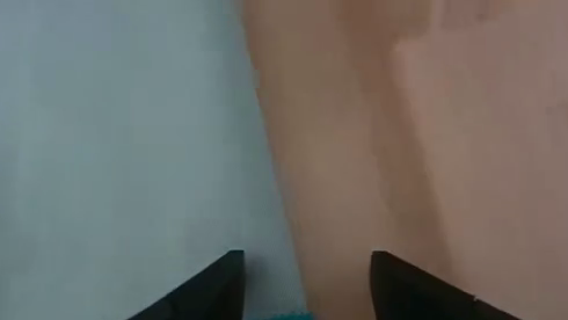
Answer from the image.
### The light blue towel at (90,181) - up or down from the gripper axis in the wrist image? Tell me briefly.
Up, toward the light blue towel at (90,181).

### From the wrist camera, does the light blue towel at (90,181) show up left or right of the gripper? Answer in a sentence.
Pretty sure it's left.

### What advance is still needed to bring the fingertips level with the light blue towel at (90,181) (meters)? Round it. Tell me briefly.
0.03 metres or so.

